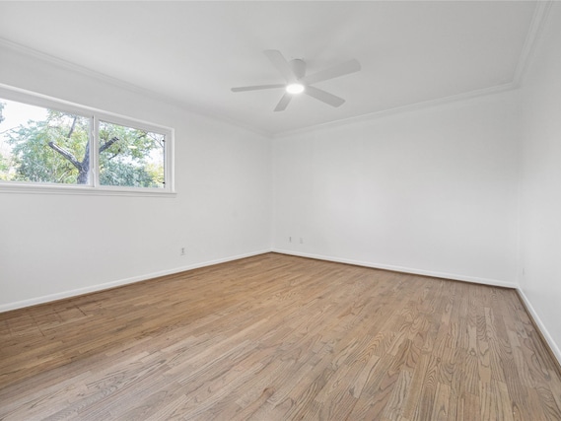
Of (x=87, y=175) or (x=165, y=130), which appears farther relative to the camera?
(x=165, y=130)

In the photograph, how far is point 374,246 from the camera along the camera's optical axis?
4.19 metres

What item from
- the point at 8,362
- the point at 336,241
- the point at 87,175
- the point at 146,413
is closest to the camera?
the point at 146,413

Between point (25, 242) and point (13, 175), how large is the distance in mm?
688

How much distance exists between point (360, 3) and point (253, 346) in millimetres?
2663

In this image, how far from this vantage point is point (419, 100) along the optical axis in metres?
3.59

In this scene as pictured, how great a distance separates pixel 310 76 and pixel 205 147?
7.75 feet

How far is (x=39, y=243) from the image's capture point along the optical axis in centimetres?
251

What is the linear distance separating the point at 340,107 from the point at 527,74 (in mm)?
2080

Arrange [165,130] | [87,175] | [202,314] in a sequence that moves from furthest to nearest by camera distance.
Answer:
[165,130] → [87,175] → [202,314]

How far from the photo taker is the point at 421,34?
2.20 m

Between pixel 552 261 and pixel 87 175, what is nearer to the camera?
pixel 552 261

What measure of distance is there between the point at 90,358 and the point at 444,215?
4.23 m

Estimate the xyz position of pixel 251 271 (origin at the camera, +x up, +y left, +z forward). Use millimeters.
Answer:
(-955, 454, 3867)

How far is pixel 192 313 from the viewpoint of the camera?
2382mm

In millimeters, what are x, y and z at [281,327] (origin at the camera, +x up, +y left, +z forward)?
(-996, -5, 2104)

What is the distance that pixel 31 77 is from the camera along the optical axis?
245 cm

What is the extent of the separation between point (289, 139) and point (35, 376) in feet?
15.9

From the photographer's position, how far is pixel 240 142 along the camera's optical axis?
15.7ft

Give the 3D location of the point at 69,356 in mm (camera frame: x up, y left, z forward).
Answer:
(-1010, 1463, 1687)

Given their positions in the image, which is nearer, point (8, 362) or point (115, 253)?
point (8, 362)

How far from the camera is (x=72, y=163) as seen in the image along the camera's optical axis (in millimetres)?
2818

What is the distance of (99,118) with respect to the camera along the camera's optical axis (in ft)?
9.91
